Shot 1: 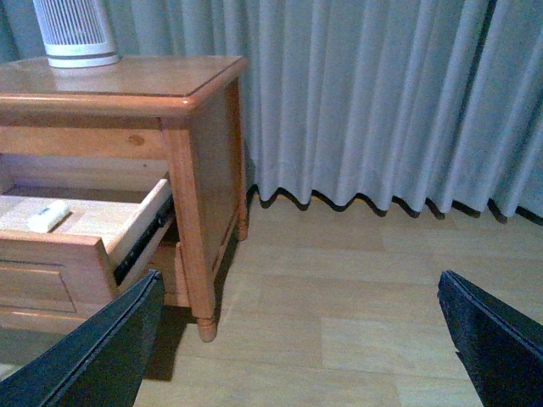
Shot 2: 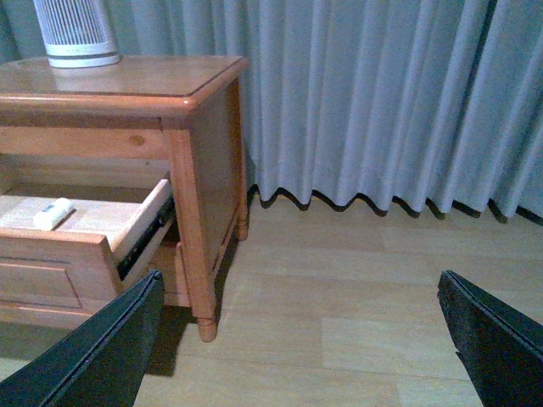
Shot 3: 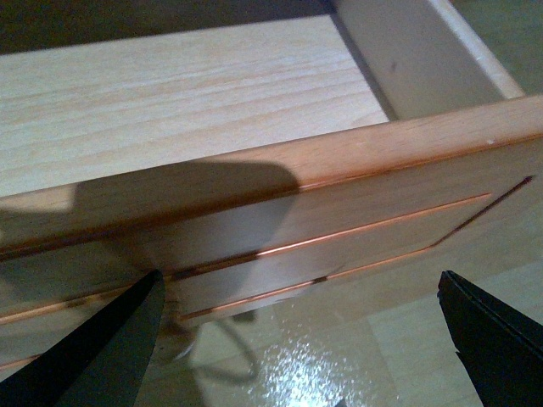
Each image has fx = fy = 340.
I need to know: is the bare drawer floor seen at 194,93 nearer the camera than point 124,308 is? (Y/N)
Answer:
N
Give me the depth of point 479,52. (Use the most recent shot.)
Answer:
Around 15 cm.
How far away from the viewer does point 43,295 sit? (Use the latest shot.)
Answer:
Looks like 9 cm.
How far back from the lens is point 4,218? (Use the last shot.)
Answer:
Depth: 7 cm.
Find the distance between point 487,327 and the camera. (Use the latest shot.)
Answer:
Close to 8 cm.
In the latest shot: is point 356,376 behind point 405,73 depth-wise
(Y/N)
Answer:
Y
